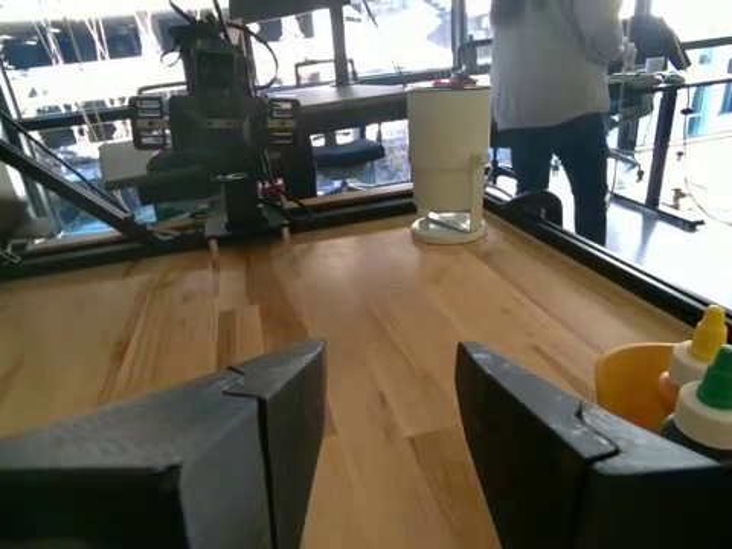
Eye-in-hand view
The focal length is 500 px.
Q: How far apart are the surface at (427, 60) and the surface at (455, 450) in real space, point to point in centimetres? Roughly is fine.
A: Just about 344 centimeters.
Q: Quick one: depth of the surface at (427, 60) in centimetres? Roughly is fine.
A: Roughly 337 centimeters.
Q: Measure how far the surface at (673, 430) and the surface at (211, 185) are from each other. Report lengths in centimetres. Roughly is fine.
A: Just about 73 centimeters.
